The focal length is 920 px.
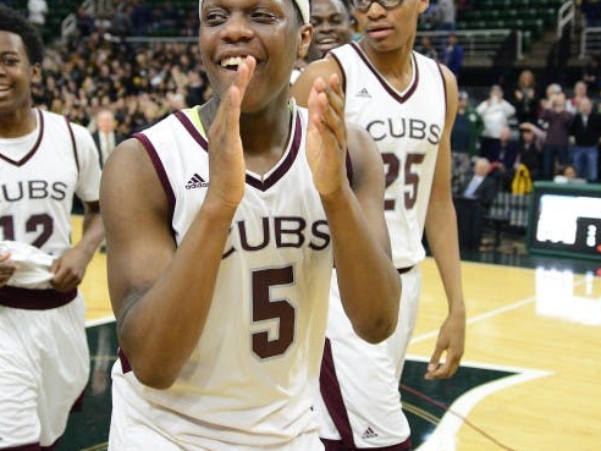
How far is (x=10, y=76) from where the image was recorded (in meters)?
3.71

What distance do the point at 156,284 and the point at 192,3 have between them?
24.3 m

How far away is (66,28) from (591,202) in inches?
656

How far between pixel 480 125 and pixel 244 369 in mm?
13213

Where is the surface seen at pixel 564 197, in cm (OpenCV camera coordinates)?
(361, -39, 1257)

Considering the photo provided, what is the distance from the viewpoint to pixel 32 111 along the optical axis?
3.94m

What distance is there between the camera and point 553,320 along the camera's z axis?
8.70m

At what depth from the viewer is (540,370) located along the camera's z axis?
6984mm

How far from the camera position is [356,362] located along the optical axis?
341cm

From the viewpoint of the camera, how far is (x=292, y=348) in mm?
2128

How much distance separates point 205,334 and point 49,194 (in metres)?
2.01

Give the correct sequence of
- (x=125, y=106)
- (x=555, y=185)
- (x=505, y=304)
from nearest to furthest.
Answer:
1. (x=505, y=304)
2. (x=555, y=185)
3. (x=125, y=106)

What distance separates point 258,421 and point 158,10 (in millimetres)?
23852

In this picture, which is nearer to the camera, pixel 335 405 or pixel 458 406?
pixel 335 405

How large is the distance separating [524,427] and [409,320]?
2.38 m

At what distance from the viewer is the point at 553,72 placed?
678 inches

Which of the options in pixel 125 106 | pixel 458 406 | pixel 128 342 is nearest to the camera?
pixel 128 342

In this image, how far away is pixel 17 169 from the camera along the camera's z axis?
3.74 m

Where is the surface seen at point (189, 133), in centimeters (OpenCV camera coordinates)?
(-25, -21, 206)

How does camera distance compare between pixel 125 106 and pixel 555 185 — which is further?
pixel 125 106

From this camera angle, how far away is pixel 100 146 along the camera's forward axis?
1271 cm

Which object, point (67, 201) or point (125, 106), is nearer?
point (67, 201)

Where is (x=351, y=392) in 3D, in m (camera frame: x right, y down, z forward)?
(0.19, 0.61, 3.39)
